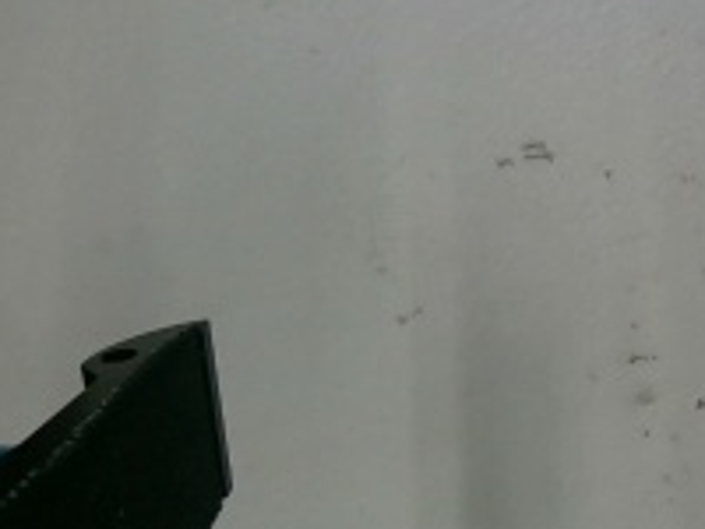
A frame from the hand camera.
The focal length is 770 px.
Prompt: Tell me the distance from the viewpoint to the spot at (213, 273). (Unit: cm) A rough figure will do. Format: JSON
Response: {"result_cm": 22}

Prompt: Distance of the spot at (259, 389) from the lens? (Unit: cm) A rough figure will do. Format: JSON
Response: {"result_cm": 21}

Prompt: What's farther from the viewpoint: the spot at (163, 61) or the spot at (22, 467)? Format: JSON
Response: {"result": "spot at (163, 61)"}

